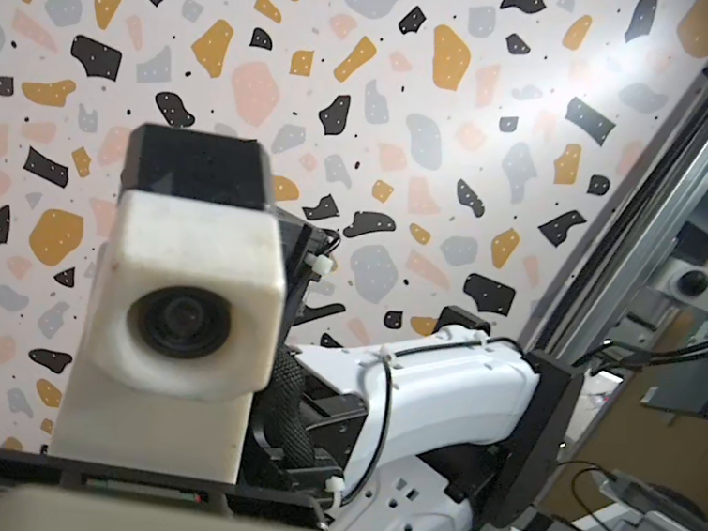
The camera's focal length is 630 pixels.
What depth does the camera see the spot at (667, 111) at? Use a full sentence.
The range from the camera to the spot at (667, 111) is 85 centimetres.
What's the depth of the spot at (679, 326) in this frame? Use a full sentence.
Seen from the camera, the spot at (679, 326) lies at a depth of 85 centimetres.
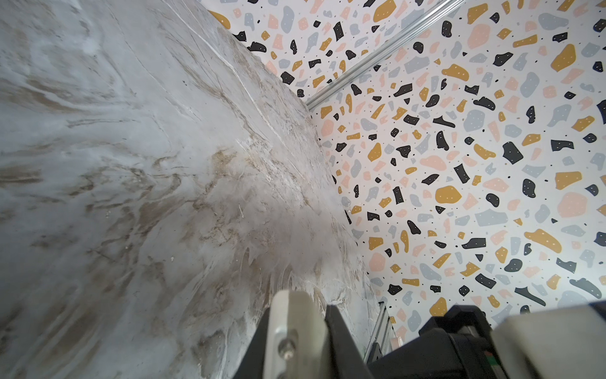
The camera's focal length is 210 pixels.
What depth does the camera see the spot at (373, 162) at? Use a full sentence.
The range from the camera to the spot at (373, 162) is 75 centimetres.
What's the depth of the spot at (52, 292) in this frame? Use a full sentence.
Seen from the camera, the spot at (52, 292) lies at a depth of 13 centimetres.
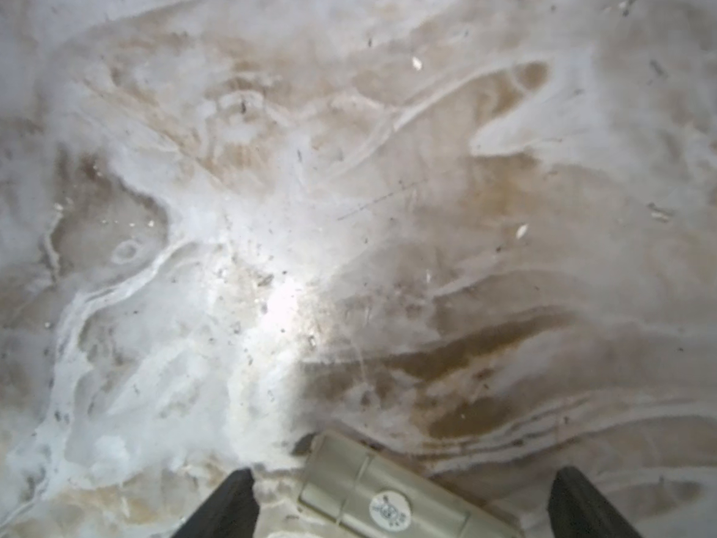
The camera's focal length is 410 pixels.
What depth does the camera see the spot at (381, 253) at? Use a full sentence.
The range from the camera to the spot at (381, 253) is 10 centimetres.
What's the depth of the spot at (487, 120) in this frame? Use a full sentence.
Seen from the camera, the spot at (487, 120) lies at a depth of 8 centimetres.
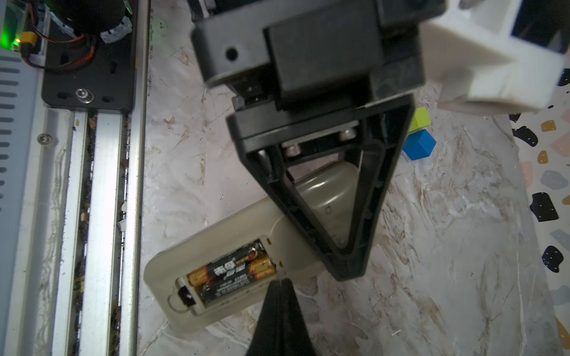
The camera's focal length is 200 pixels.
What depth does the camera see the spot at (394, 343) at? Use a full sentence.
The range from the camera to the spot at (394, 343) is 27 centimetres.
What's the depth of the spot at (514, 149) in this frame? Use a full sentence.
Seen from the camera, the spot at (514, 149) lies at a depth of 44 centimetres.
